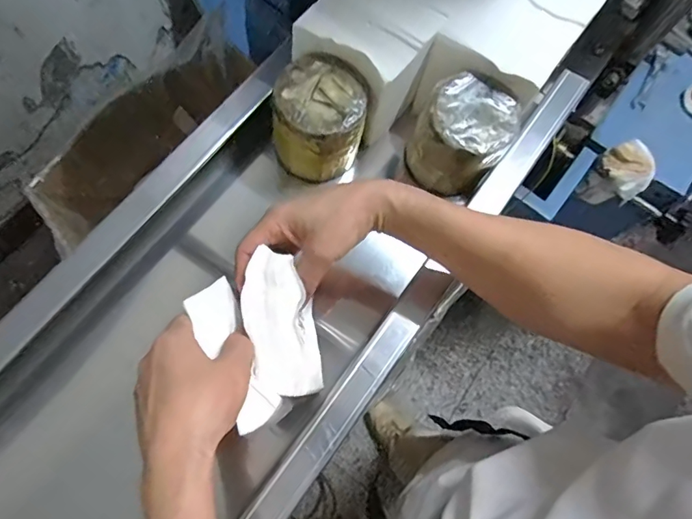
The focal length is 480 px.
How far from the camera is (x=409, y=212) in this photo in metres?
0.388

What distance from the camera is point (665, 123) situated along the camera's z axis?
861 mm

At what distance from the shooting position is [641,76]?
2.787 ft

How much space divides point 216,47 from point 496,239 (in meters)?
0.648

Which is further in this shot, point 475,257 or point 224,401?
point 475,257

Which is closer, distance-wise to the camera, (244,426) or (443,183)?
(244,426)

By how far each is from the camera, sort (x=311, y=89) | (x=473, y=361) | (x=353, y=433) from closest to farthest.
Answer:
(x=311, y=89) < (x=353, y=433) < (x=473, y=361)

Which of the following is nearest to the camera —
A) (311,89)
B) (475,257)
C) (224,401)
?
(224,401)

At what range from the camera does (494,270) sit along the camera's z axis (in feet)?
1.278

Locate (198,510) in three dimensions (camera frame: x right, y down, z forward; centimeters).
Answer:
(-8.1, 13.7, 25.7)

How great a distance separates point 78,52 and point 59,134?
23.0 centimetres

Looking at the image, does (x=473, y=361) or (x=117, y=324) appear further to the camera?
(x=473, y=361)

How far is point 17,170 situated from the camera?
3.972ft

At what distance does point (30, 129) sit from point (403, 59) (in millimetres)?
1139

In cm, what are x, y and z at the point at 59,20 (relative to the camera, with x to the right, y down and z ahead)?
(-67.6, -56.4, 108.8)

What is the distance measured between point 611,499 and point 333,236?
25.1 centimetres

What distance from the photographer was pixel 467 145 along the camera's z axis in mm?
478

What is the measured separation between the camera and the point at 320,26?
47.2 cm

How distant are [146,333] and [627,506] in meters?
0.848

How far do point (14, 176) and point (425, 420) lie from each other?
1.291 metres

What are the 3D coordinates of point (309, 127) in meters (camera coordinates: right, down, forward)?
(-0.036, -0.128, 0.463)

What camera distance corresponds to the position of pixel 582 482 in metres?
0.322

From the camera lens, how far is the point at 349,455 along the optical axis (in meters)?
1.329
